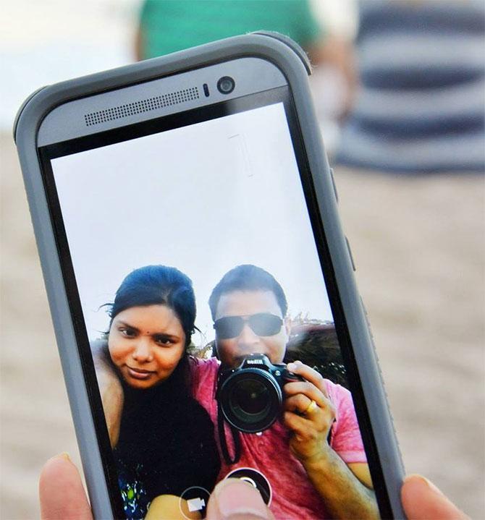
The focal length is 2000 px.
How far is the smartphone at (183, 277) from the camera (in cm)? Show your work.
Opposite edges: (177, 51), (275, 519)
Actual size across the line of sight ≈ 12.3 cm
Apparent size = sqrt((275 - 177)^2 + (519 - 51)^2) = 478 px
Depth = focal length * actual size / apparent size = 2000 * 12.3 / 478 = 51.5 cm
